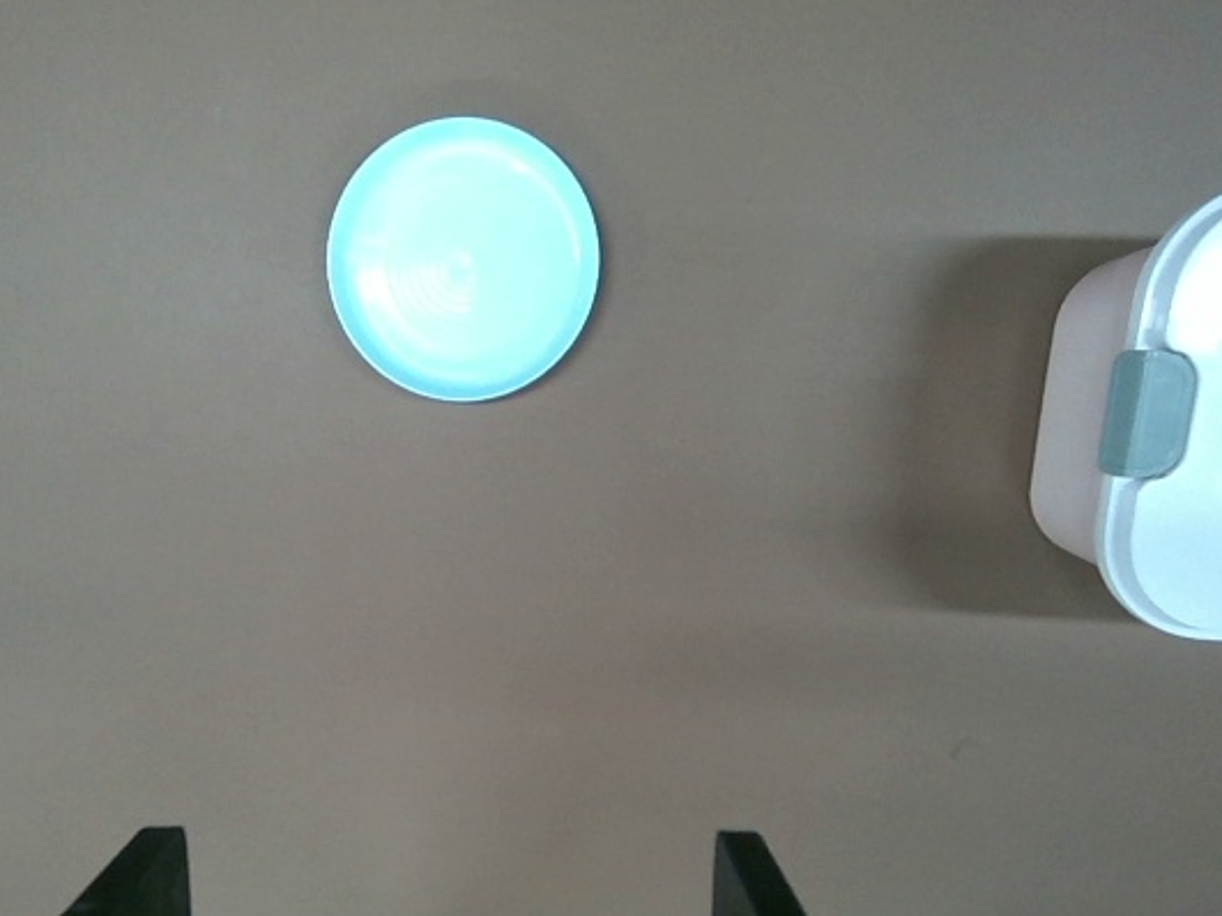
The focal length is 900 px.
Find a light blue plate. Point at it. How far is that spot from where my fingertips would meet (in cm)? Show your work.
Where the fingertips would meet: pixel (450, 881), depth ≈ 16.4 cm
Light blue plate: pixel (461, 252), depth ≈ 61.1 cm
Forward = object depth - fingertip depth = 61.1 - 16.4 = 44.7 cm
Right of the fingertips ≈ -2.1 cm
Down from the fingertips ≈ -26.2 cm
Total distance = √(forward² + right² + down²) = √(44.7² + (-2.1)² + (-26.2)²) = 51.9 cm
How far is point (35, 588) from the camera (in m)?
0.688
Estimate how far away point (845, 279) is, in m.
0.603
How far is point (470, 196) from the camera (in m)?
0.603
